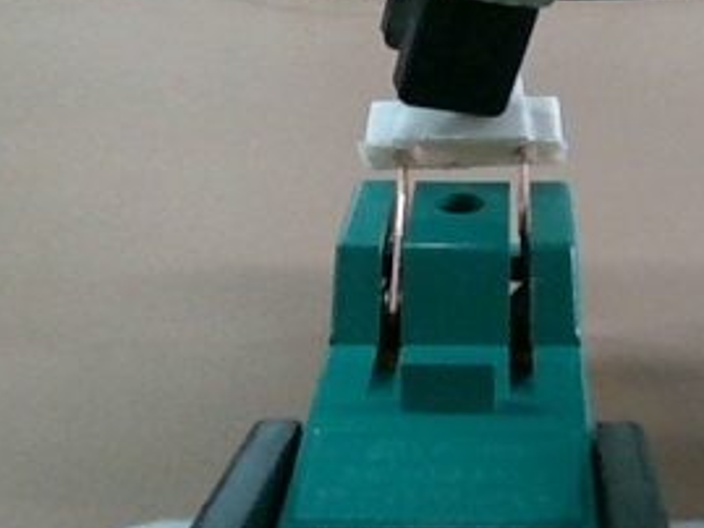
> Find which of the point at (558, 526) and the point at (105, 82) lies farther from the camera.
The point at (105, 82)
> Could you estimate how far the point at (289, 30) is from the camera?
18.2 in
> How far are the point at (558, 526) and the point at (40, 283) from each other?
6.7 in
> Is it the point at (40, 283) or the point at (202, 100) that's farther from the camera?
The point at (202, 100)
